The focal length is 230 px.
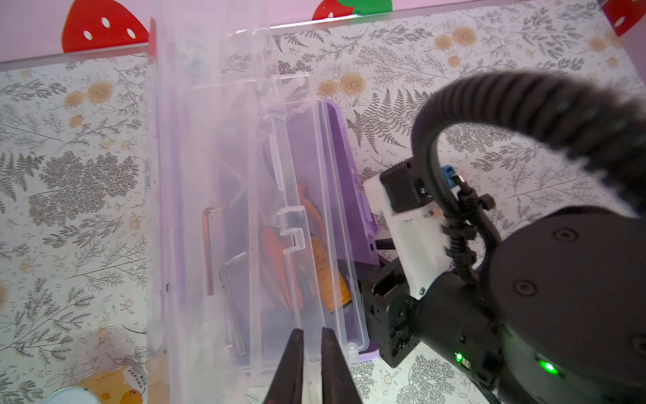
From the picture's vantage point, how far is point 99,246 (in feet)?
1.011

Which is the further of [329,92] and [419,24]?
[419,24]

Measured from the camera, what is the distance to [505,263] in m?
0.091

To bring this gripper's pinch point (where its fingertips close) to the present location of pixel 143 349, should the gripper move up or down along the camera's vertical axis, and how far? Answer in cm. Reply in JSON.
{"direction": "down", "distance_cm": 10.8}

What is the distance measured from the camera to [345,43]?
38.5 cm

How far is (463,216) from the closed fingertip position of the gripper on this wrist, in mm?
110

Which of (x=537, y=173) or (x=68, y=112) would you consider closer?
(x=537, y=173)

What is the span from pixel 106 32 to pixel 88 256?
0.355 metres

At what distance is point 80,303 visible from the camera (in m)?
0.292

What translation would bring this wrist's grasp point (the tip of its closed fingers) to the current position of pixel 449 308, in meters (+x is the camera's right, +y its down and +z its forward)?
(0.093, 0.010, 0.059)

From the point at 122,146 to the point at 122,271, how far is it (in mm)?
177

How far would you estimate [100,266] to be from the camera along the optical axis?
302 millimetres

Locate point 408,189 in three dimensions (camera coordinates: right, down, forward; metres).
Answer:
(0.063, -0.014, 0.151)

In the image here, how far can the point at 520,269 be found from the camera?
87 mm

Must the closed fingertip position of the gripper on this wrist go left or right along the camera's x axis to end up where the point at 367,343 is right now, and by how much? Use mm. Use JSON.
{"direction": "right", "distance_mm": 44}

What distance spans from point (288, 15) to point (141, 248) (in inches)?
16.90

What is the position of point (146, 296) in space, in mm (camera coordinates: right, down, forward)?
(-216, 102, 293)

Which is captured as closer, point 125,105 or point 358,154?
point 358,154

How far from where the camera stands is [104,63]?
37.9 centimetres

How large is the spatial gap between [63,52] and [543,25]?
0.841m

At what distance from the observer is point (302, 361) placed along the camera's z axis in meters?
0.077

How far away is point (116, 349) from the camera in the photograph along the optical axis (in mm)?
279

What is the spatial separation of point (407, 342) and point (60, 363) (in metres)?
0.406

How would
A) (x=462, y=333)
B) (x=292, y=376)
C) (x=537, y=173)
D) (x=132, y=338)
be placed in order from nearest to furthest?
1. (x=292, y=376)
2. (x=462, y=333)
3. (x=132, y=338)
4. (x=537, y=173)

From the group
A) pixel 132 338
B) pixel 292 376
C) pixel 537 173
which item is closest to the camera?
pixel 292 376

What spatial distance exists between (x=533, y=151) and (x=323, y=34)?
1.231ft

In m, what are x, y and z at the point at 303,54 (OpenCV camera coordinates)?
(-0.017, -0.248, 0.380)
